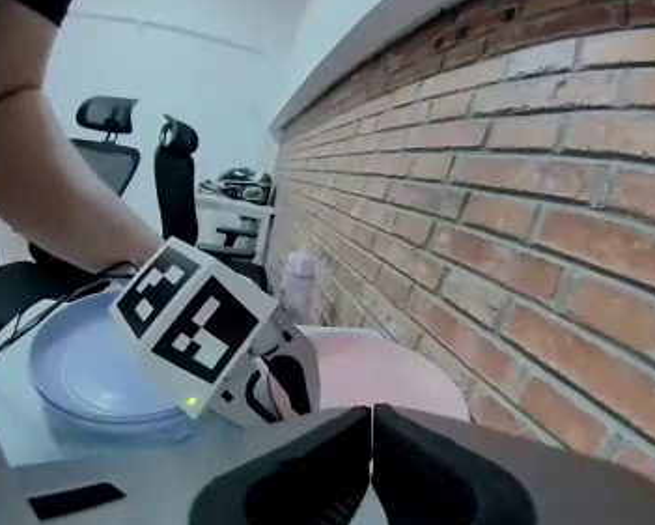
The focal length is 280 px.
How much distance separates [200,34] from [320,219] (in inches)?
110.84

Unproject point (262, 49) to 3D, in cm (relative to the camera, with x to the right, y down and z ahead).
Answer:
(-74.3, -221.0, 256.7)

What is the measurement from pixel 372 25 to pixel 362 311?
2.459ft

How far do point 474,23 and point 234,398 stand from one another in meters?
0.713

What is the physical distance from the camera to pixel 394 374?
0.400m

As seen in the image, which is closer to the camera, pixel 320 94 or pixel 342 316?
pixel 342 316

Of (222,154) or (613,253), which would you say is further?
(222,154)

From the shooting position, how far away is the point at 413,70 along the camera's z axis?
612mm

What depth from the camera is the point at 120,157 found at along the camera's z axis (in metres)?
1.146

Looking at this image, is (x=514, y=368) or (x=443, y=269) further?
(x=443, y=269)

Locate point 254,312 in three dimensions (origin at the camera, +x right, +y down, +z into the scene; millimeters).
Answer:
(-47, 32, 182)

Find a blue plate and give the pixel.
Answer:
[114,355]

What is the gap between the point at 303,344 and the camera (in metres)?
0.253

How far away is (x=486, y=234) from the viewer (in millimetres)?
359

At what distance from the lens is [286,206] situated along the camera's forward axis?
178.7cm

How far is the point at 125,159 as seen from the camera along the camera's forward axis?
1.147m

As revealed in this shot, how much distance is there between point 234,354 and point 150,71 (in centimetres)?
336.6

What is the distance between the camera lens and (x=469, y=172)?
0.404 m
